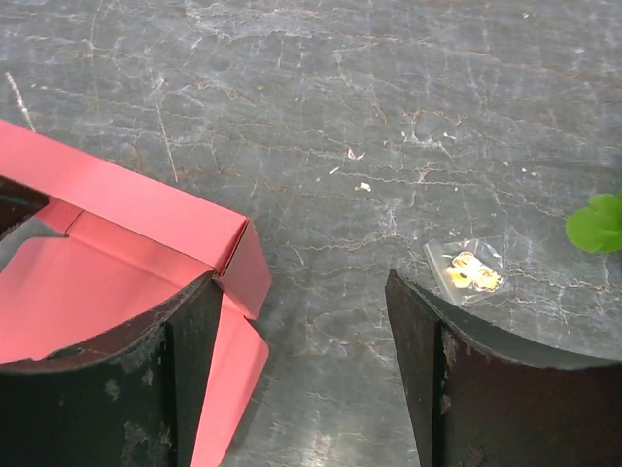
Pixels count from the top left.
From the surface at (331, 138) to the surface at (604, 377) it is 24 cm.
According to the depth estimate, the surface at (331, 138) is 26 cm from the camera.
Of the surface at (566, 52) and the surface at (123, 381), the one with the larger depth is the surface at (566, 52).
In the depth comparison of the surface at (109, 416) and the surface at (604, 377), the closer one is the surface at (604, 377).
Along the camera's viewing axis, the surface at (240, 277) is 16 cm out.
